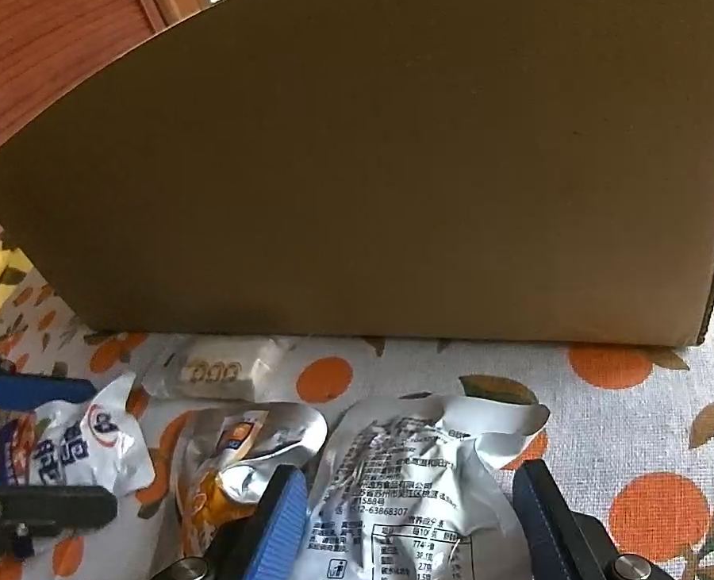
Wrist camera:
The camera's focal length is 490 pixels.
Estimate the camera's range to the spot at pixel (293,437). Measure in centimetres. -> It's about 14.0 centimetres away.
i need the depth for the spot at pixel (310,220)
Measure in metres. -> The camera is 0.139 metres from the spot at pixel (310,220).
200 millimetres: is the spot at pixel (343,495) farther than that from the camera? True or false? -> false
